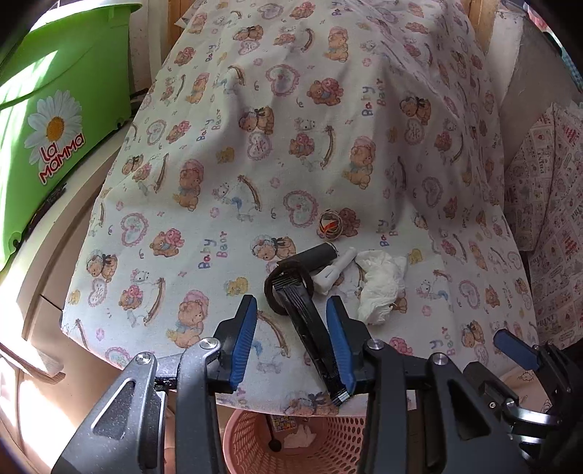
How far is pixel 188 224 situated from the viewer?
0.19m

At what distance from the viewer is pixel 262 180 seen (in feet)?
0.68

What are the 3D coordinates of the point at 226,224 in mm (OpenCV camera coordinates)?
(-58, -18, 199)

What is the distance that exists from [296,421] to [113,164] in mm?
599

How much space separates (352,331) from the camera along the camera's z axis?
0.286ft

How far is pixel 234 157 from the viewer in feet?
0.66

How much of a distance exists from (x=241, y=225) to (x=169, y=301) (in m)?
0.09

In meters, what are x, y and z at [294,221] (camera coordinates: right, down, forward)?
(0.004, -0.021, 0.209)

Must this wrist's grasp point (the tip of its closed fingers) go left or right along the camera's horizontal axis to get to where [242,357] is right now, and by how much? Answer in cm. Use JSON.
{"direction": "left", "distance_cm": 1.9}

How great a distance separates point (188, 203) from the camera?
0.20 metres

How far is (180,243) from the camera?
184 mm

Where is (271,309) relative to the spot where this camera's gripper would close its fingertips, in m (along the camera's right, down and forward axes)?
(-0.013, 0.013, 0.028)

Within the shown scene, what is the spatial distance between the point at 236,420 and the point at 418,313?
0.944ft

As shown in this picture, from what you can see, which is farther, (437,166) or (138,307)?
(437,166)

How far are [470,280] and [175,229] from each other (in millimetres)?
315

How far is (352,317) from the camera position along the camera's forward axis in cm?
15.9

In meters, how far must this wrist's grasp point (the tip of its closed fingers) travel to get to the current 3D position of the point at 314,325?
0.03

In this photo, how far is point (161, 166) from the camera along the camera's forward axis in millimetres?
182

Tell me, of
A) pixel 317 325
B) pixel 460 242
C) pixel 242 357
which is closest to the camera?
pixel 242 357

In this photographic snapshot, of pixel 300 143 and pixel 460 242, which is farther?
pixel 460 242

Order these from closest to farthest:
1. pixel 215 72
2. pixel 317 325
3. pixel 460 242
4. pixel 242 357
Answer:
pixel 242 357 → pixel 317 325 → pixel 215 72 → pixel 460 242

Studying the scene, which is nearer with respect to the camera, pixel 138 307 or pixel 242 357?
pixel 242 357

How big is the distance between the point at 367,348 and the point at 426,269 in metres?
0.15

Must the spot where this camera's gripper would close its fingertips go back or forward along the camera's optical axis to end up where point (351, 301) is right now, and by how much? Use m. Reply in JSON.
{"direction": "forward", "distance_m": 0.037}

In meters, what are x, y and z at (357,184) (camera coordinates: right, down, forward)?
(0.063, -0.055, 0.199)

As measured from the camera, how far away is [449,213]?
0.750 feet

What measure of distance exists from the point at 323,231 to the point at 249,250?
0.223ft
